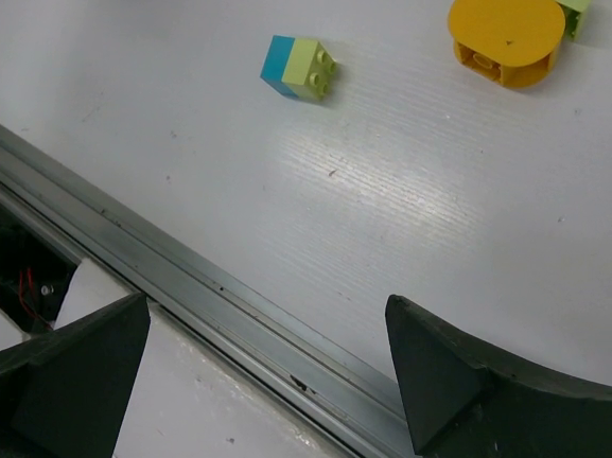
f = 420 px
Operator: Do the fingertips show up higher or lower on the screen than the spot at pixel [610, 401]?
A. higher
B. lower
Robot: A. higher
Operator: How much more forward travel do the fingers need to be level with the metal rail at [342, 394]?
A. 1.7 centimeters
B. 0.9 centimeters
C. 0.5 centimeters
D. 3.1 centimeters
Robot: D. 3.1 centimeters
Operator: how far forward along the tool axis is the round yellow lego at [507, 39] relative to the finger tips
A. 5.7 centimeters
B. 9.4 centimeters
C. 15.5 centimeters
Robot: C. 15.5 centimeters
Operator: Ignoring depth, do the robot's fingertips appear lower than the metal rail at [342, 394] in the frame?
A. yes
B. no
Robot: B. no
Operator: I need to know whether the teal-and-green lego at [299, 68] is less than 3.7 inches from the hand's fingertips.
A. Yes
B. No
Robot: B. No
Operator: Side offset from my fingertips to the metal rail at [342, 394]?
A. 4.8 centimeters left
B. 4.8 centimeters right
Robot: B. 4.8 centimeters right
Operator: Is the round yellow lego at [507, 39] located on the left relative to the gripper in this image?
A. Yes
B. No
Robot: B. No
